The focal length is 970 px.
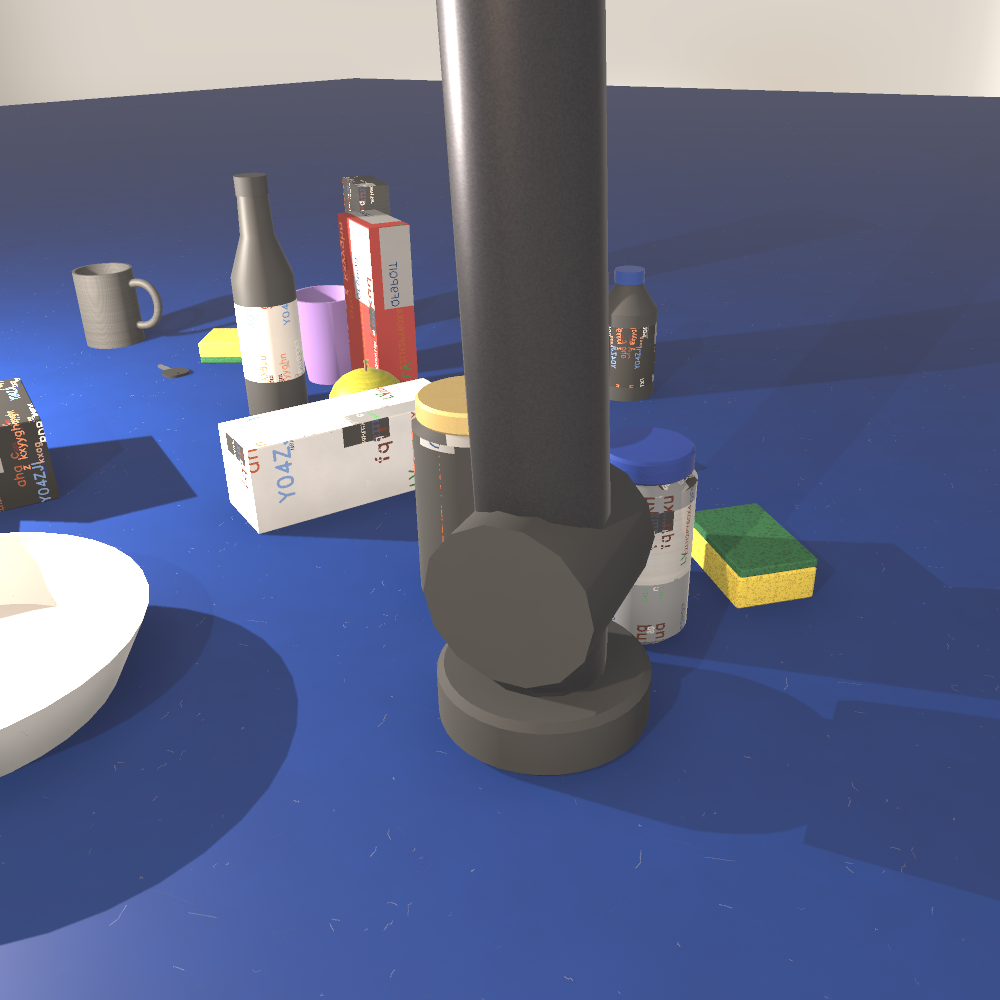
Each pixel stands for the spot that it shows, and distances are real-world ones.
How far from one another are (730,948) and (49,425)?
82.4 centimetres

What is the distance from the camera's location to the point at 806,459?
86.6cm

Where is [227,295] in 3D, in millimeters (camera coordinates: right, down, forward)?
(-398, -298, 1418)

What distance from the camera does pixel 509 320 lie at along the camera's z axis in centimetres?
42.8

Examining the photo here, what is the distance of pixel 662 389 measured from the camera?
3.391 ft

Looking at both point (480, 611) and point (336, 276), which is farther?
point (336, 276)

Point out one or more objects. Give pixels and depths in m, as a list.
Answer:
- bottle (265, 305): 0.920 m
- key (173, 371): 1.104 m

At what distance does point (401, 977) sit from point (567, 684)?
0.548 ft

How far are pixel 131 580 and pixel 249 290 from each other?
1.254ft

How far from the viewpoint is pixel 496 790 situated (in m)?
0.503

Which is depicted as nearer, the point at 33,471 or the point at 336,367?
the point at 33,471

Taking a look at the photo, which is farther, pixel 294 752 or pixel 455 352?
pixel 455 352

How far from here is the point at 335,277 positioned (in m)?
1.506

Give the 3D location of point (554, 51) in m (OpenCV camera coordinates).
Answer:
(0.021, -0.177, 0.383)

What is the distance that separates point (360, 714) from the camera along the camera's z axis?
0.559m

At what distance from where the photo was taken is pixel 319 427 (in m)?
0.764

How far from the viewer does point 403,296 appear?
91.9 cm

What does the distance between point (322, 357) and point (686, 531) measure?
57.8cm
